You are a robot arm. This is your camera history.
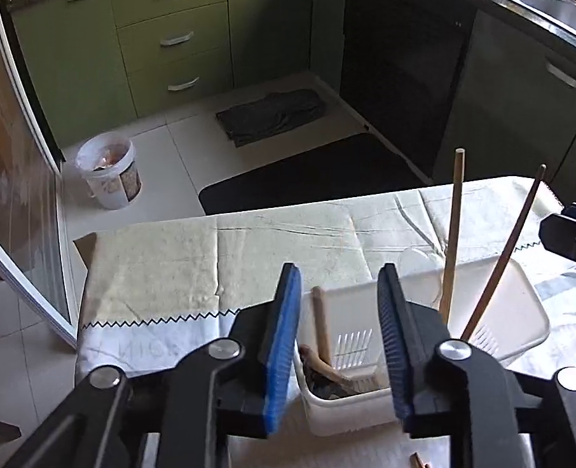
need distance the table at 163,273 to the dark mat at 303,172 44.9 inches
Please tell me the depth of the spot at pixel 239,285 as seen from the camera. 15.4 inches
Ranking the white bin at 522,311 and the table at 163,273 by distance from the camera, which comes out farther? the table
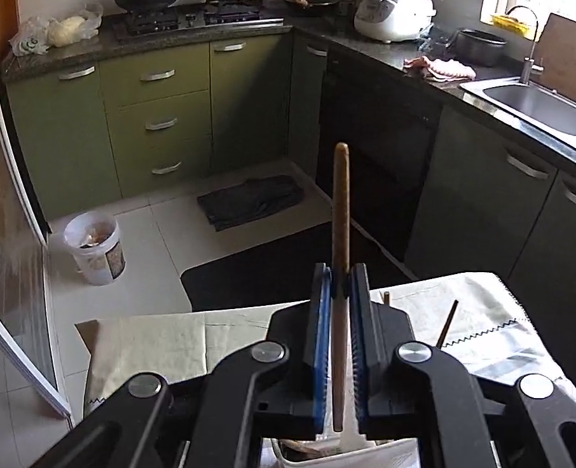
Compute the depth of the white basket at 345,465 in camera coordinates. 10.1 inches
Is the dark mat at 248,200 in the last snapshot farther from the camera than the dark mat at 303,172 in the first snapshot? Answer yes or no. yes
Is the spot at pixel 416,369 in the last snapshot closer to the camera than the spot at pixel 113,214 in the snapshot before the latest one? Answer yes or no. yes
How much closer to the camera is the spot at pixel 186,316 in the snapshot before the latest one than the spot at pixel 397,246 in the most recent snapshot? 42.2 inches
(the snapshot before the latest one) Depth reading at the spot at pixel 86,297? 15.1 inches
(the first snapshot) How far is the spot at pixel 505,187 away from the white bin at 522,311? 12.7 inches
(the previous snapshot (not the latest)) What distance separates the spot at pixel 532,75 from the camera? 30.1 inches
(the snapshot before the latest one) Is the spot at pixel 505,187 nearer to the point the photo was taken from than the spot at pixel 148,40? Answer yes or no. yes
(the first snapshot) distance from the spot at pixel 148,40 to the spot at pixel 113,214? 27.2 inches
